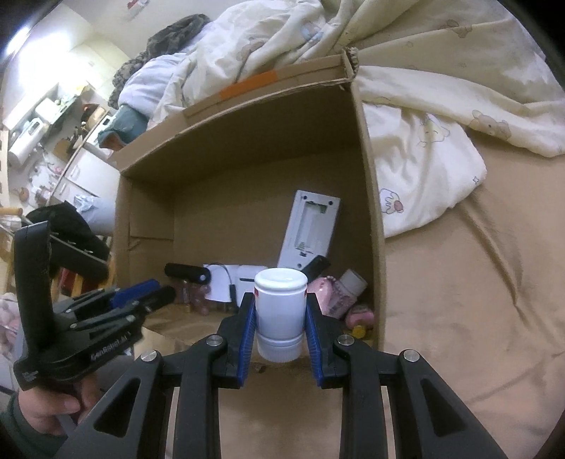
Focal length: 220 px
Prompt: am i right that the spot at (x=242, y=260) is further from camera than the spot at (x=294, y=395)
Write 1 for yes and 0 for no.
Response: 1

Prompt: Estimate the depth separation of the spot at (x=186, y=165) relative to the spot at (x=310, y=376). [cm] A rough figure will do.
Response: 5 centimeters.

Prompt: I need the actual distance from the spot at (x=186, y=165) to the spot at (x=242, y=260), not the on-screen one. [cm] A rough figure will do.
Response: 13 centimeters.

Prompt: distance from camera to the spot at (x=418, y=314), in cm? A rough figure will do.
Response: 17 centimeters.

